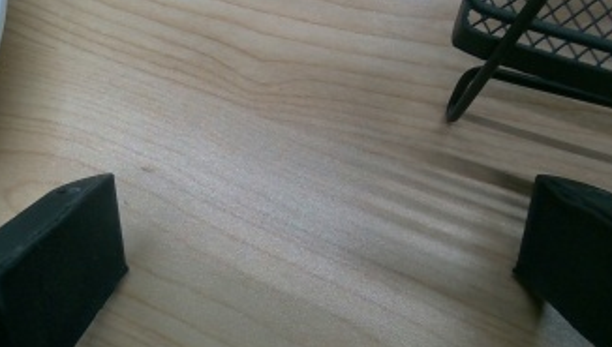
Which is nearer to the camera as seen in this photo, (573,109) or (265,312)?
(265,312)

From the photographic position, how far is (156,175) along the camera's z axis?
10.4cm

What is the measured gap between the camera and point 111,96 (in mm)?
114

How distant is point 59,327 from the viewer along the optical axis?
0.207 ft

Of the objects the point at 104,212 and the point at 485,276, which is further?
the point at 485,276

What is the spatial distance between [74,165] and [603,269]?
0.381 feet

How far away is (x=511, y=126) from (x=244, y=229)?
0.256 feet

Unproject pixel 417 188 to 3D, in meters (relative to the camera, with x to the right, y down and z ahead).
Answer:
(0.028, 0.004, 0.106)

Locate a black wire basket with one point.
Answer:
(582,23)

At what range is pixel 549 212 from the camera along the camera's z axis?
0.078 meters

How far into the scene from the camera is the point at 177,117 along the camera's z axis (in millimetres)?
112

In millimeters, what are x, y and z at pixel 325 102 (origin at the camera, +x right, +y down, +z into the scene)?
(5, -20, 116)

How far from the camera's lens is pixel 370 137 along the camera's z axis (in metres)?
0.112

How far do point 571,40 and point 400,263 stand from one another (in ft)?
0.189

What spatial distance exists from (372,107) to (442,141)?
2.1cm

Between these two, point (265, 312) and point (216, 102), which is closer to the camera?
point (265, 312)

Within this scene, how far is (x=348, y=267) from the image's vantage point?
96 millimetres

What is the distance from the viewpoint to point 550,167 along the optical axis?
11.0 cm
